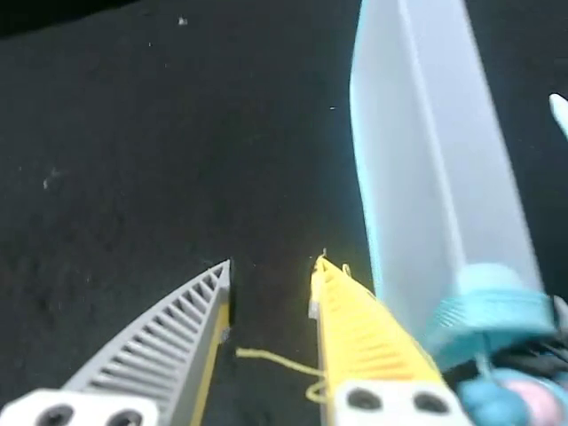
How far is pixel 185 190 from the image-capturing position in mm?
305

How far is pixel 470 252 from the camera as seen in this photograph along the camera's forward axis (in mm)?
123

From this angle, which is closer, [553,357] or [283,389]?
[553,357]

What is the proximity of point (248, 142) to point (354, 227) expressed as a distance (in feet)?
0.36

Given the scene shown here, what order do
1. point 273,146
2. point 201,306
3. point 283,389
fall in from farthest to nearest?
1. point 273,146
2. point 283,389
3. point 201,306

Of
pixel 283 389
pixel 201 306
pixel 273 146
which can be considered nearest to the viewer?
pixel 201 306

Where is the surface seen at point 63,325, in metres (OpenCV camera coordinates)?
(-0.140, 0.078, 0.269)

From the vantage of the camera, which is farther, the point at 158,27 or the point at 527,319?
the point at 158,27

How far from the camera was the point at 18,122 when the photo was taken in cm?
38.5

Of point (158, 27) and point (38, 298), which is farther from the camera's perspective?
point (158, 27)

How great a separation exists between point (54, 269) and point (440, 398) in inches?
11.41

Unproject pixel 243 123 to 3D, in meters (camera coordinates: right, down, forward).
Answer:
(-0.025, -0.068, 0.328)

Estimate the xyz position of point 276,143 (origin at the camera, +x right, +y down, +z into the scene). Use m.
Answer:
(0.002, -0.050, 0.311)

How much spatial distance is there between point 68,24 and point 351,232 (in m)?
0.41

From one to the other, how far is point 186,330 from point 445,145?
106 millimetres

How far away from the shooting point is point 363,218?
267 millimetres

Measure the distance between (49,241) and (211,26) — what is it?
0.25 m

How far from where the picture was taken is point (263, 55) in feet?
1.20

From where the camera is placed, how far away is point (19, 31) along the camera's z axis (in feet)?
1.54

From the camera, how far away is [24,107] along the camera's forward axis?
39.5 cm

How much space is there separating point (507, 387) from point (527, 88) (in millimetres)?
257

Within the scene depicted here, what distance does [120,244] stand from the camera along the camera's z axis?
11.47 inches

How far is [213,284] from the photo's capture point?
0.383 ft
